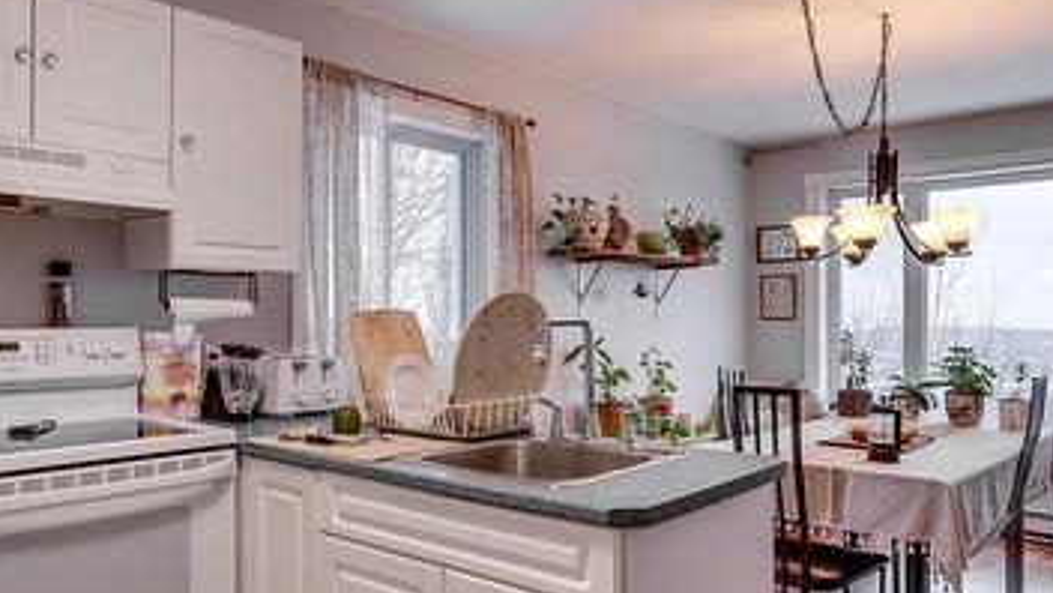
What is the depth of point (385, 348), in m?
2.62
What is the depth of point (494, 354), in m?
2.45
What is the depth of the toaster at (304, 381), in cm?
271.5
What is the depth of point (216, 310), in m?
2.65
